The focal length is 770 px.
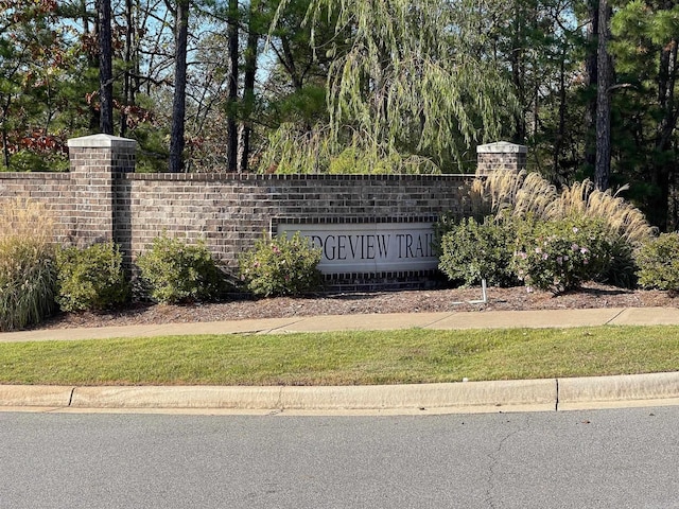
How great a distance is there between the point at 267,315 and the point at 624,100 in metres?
17.7

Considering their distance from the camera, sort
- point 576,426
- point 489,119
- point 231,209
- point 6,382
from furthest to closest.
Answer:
point 489,119 > point 231,209 > point 6,382 > point 576,426

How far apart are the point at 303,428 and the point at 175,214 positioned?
650cm

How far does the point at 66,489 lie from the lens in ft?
16.5

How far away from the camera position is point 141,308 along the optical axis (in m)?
11.6

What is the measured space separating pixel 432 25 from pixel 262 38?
654 cm

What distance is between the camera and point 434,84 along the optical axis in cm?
1609

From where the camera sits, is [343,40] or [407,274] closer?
[407,274]

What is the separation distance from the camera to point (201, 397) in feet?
22.9

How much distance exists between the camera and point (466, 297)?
11.4 metres

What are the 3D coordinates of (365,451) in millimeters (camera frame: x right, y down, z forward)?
(190, 1436, 5609)

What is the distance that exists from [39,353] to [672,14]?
52.1ft

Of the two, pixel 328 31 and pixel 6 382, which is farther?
pixel 328 31

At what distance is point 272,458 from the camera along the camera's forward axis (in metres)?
5.53

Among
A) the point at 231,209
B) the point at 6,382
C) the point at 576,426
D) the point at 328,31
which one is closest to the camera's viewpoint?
the point at 576,426

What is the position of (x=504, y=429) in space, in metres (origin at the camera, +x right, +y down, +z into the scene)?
(1.29, 1.37, 6.00)

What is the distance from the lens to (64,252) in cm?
1150

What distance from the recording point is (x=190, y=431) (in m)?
6.26

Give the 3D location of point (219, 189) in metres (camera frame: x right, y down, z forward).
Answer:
(-1.85, -1.00, 11.82)

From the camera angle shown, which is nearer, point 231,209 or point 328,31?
point 231,209

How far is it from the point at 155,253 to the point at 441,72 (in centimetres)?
782

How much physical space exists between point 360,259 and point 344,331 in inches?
128

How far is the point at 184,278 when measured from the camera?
1127 centimetres
